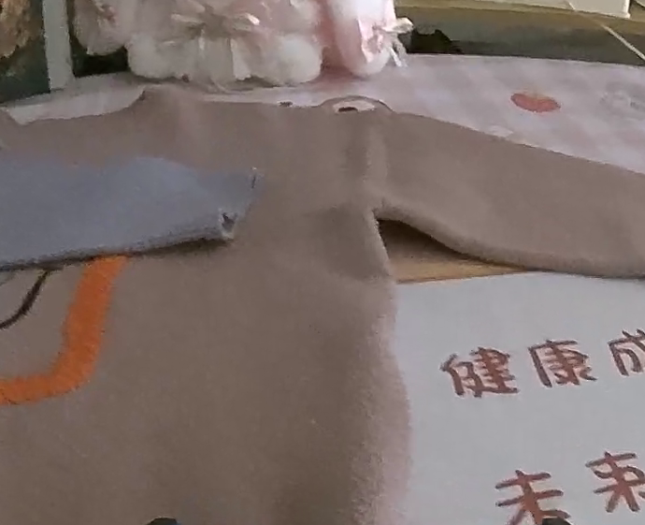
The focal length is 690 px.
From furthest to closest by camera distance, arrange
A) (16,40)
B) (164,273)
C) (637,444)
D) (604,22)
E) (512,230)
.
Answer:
(604,22), (16,40), (512,230), (164,273), (637,444)

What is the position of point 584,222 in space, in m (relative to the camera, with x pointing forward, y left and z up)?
(0.364, -0.142, 0.025)

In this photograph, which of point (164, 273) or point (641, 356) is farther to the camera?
point (164, 273)

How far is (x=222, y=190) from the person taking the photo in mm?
372

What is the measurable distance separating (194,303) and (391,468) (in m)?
0.120

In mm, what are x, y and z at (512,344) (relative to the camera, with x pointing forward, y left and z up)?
(290, -81, -34)

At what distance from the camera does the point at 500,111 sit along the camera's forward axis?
1.628 feet

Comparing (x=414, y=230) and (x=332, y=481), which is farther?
(x=414, y=230)

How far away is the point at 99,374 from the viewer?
26.8 cm

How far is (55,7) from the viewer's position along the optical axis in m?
0.521

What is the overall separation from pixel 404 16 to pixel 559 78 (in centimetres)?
14.8

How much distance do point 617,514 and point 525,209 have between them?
0.642 feet

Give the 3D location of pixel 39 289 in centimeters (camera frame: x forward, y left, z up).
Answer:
(31.2, 13.4, -1.0)

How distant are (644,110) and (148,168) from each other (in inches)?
15.14

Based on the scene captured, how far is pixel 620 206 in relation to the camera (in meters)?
0.378

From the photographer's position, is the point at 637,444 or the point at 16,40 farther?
the point at 16,40

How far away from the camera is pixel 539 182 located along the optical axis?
396 millimetres

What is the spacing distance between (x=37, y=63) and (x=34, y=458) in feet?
1.266

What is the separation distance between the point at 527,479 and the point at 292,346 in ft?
0.347

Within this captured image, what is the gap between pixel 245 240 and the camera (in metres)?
0.341

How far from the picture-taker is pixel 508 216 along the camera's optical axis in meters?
0.366

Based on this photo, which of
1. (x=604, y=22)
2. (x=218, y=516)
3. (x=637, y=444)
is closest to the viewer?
(x=218, y=516)

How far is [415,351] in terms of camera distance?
0.940 ft
